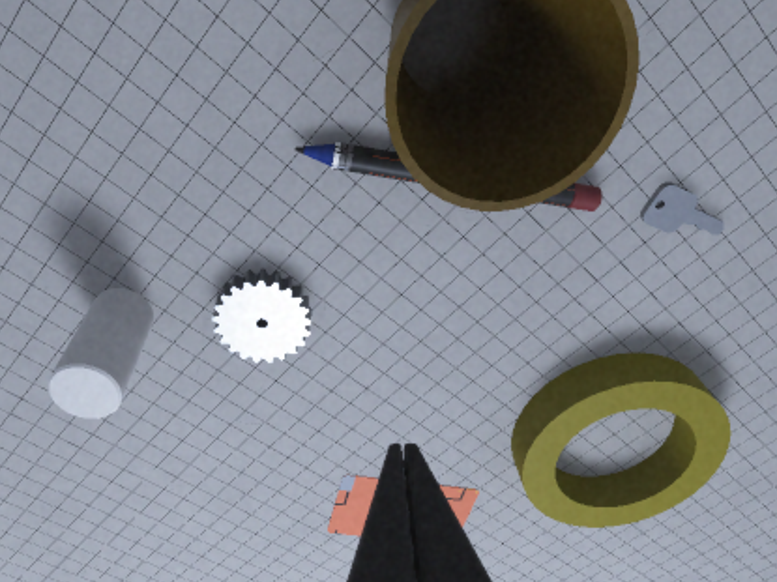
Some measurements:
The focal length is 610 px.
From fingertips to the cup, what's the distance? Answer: around 15.7 centimetres
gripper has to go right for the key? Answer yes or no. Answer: yes
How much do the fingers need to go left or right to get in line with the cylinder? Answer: left by 11.1 centimetres
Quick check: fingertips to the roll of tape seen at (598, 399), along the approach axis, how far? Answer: around 14.0 centimetres
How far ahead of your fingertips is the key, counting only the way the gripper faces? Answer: around 15.9 centimetres
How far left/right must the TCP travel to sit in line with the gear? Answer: left by 5.3 centimetres
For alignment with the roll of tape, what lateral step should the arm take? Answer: right by 11.2 centimetres
